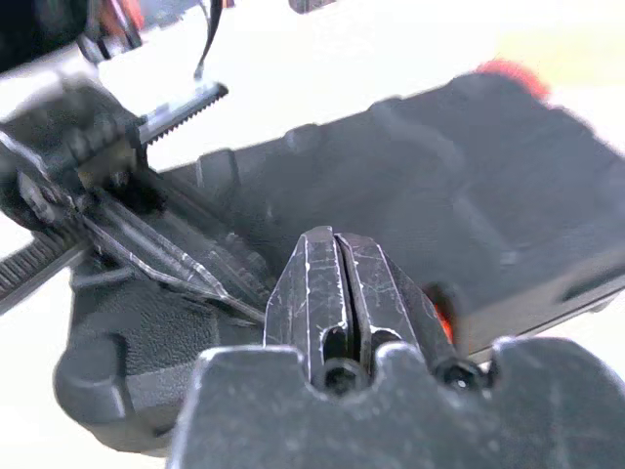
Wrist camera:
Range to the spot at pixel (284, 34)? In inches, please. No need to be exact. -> 19 in
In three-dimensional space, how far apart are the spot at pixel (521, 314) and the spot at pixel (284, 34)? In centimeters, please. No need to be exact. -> 46 cm
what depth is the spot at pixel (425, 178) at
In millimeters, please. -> 160 mm
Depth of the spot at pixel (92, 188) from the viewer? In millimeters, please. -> 119 mm
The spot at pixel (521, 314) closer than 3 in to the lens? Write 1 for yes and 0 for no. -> 0
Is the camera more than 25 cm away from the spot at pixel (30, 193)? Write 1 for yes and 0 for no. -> 0
